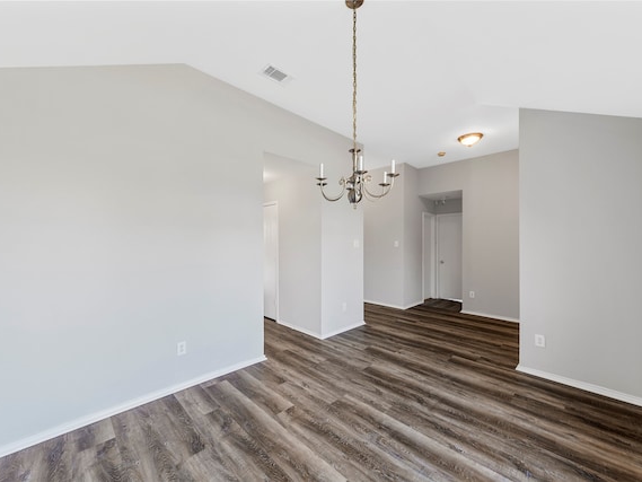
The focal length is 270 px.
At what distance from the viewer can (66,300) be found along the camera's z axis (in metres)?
1.91

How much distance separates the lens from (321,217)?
3800 mm

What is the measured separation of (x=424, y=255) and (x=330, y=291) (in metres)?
3.11

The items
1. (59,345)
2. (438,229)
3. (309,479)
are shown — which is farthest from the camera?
(438,229)

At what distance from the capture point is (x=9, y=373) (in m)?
1.72

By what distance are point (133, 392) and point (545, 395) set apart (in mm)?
3558

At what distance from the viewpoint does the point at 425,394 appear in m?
2.48

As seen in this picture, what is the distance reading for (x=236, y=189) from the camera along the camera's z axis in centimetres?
287

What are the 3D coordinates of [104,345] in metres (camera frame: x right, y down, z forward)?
(-1.70, 0.82, 2.08)

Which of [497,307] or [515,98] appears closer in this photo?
[515,98]

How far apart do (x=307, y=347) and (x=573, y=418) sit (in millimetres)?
2511

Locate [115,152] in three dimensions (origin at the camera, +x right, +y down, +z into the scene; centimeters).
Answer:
(-164, -70, 212)

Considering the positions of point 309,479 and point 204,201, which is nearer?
point 309,479

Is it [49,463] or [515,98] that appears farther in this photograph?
[515,98]

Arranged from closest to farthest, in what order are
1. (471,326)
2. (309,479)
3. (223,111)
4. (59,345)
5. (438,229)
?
1. (309,479)
2. (59,345)
3. (223,111)
4. (471,326)
5. (438,229)

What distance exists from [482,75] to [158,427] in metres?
3.82

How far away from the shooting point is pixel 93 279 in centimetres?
202

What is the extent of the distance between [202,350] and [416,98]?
134 inches

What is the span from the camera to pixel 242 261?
9.64 ft

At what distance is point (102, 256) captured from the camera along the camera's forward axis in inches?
81.0

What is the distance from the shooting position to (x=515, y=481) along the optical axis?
1586 millimetres

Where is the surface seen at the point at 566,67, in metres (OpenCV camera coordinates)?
(1.64, -1.16, 1.90)

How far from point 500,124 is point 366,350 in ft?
11.0
